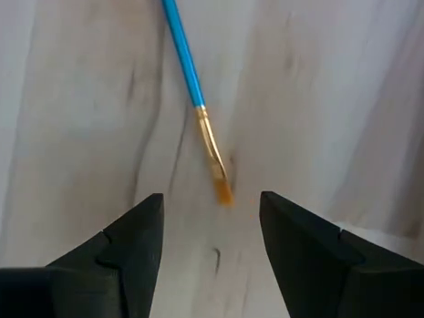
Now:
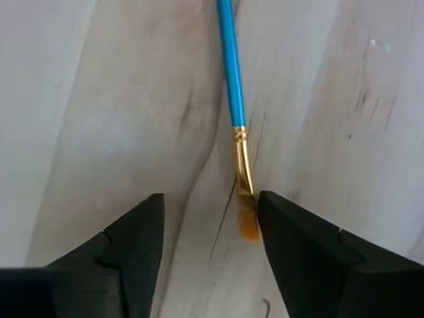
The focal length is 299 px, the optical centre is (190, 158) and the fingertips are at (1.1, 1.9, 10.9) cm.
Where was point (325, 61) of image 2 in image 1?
[251, 33]
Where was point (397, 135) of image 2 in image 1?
[318, 94]
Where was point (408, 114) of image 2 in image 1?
[327, 75]
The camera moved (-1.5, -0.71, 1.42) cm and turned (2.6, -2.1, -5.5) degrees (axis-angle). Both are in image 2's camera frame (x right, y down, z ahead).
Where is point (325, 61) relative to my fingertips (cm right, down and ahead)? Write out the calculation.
In image 1: (251, 33)
Lens distortion: small
Without the rotation = (251, 33) rotated by (-2.6, 2.1, 5.5) degrees = (272, 54)
Parallax in x = 272 − 325 = -53 px
Pixels from centre = 272 − 190 = 82 px
Depth = (focal length × move right − pixels from centre × move ahead) / parallax = (299 × (-1.5) − 82 × 1.42) / (-53) = (-448.5 − 116.44) / (-53) = -564.94 / (-53) = 10.7 cm
Right of the camera = (x − centre x) × depth / focal length = (325 − 190) × 10.7 / 299 = 4.8 cm
Down from the camera = (y − centre y) × depth / focal length = (61 − 158) × 10.7 / 299 = -3.5 cm
Offset = (right, down, depth) − fingertips = (4.8, -3.5, 10.7) − (1.1, 1.9, 10.9) = (3.7, -5.4, -0.2) cm
Between the fingers? no
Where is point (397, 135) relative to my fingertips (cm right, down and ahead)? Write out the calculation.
In image 1: (318, 94)
Lens distortion: small
Without the rotation = (318, 94) rotated by (-2.6, 2.1, 5.5) degrees = (335, 120)
Parallax in x = 335 − 397 = -62 px
Pixels from centre = 335 − 190 = 145 px
Depth = (focal length × move right − pixels from centre × move ahead) / parallax = (299 × (-1.5) − 145 × 1.42) / (-62) = (-448.5 − 205.9) / (-62) = -654.4 / (-62) = 10.6 cm
Right of the camera = (x − centre x) × depth / focal length = (397 − 190) × 10.6 / 299 = 7.3 cm
Down from the camera = (y − centre y) × depth / focal length = (135 − 158) × 10.6 / 299 = -0.8 cm
Offset = (right, down, depth) − fingertips = (7.3, -0.8, 10.6) − (1.1, 1.9, 10.9) = (6.2, -2.7, -0.3) cm
Between the fingers? no
